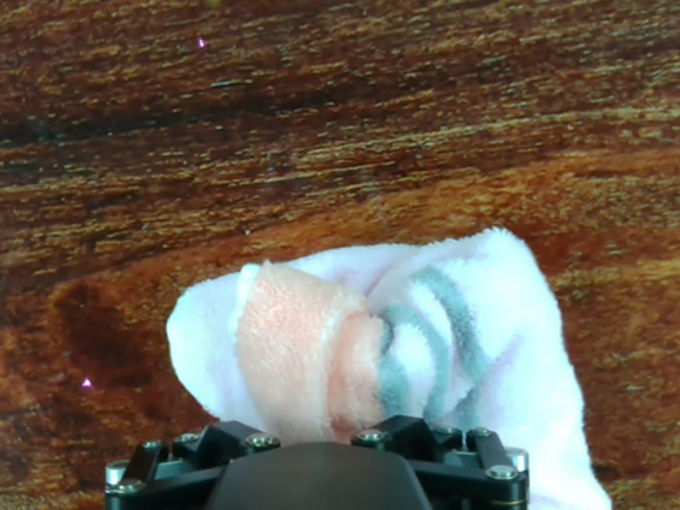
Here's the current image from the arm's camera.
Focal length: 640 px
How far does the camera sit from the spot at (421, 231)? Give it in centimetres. The range from the camera to the spot at (421, 231) is 27.5 cm.
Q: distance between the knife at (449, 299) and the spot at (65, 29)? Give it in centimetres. I don't see a knife.
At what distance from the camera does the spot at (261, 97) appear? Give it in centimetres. From the viewpoint of this photo, the spot at (261, 97) is 26.8 cm away.
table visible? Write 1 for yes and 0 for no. 1
